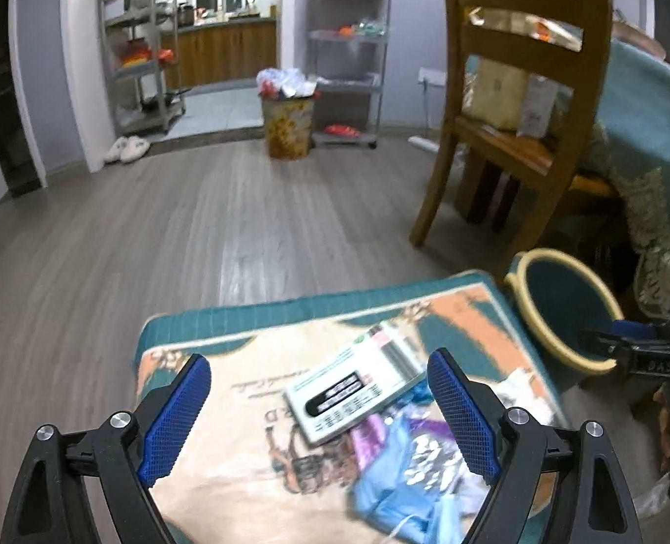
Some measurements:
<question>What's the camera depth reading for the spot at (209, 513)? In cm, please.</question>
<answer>Roughly 19.6 cm</answer>
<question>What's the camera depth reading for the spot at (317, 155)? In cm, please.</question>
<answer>Roughly 130.0 cm</answer>
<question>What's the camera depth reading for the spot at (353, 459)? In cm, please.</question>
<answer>Roughly 25.7 cm</answer>
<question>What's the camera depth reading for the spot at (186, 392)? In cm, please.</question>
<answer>Roughly 8.5 cm</answer>
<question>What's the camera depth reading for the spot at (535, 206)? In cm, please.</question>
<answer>Roughly 44.9 cm</answer>
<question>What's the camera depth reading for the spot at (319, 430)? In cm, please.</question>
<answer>Roughly 25.2 cm</answer>
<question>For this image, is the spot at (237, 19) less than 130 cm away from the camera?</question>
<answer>No</answer>
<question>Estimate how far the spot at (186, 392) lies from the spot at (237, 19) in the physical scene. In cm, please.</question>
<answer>Roughly 330.6 cm</answer>
